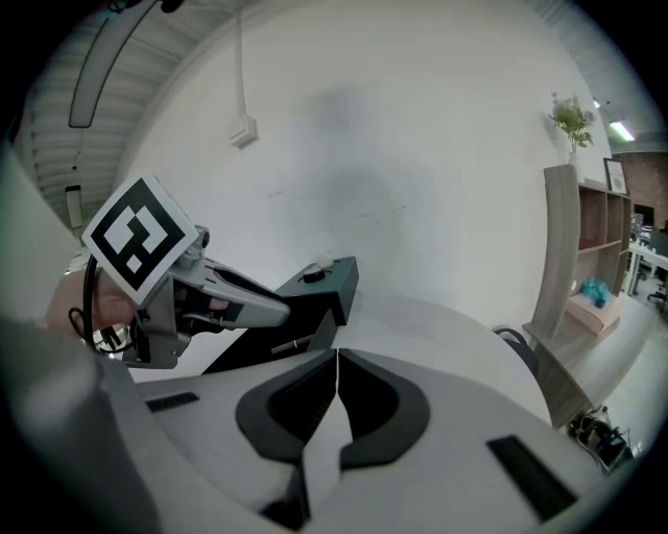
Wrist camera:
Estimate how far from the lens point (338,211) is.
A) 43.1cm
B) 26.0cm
A
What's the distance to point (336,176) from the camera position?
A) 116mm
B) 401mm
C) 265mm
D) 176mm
B
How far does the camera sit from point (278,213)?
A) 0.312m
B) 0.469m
B
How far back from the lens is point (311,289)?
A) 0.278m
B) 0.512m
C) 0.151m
A
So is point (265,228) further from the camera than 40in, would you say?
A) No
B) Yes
A
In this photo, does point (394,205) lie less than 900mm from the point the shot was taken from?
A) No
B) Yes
B
